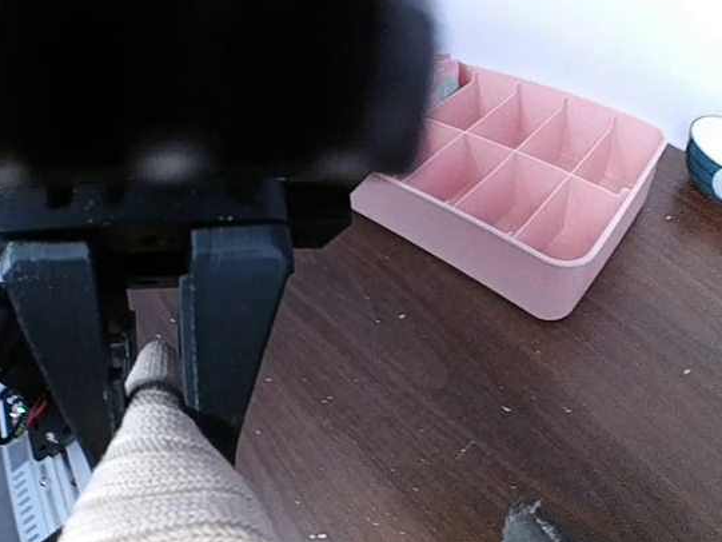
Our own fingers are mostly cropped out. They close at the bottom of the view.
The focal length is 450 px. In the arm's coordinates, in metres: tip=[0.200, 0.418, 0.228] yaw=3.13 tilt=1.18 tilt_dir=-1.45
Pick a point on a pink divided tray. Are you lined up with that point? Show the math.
Pink divided tray: pixel (527, 186)
Spot straight below the gripper: (308, 538)
Offset right in the picture: about 0.168 m
Offset up in the picture: about 0.314 m
Picture right, in the arm's axes = (cos(yaw), sin(yaw)) = (cos(3.13), sin(3.13)) = (-1.000, 0.012)
Picture up, in the arm's axes = (-sin(yaw), cos(yaw)) = (-0.012, -1.000)
Move = offset right * picture right + offset up * picture up = 0.168 * (-1.000, 0.012) + 0.314 * (-0.012, -1.000) = (-0.172, -0.312) m
Target = tip + move = (0.200, 0.418) + (-0.172, -0.312) = (0.028, 0.106) m
Distance to move = sqrt((-0.172)^2 + (-0.312)^2) = 0.356 m
Lined up (within 0.02 m)? 0.356 >= 0.02, so no
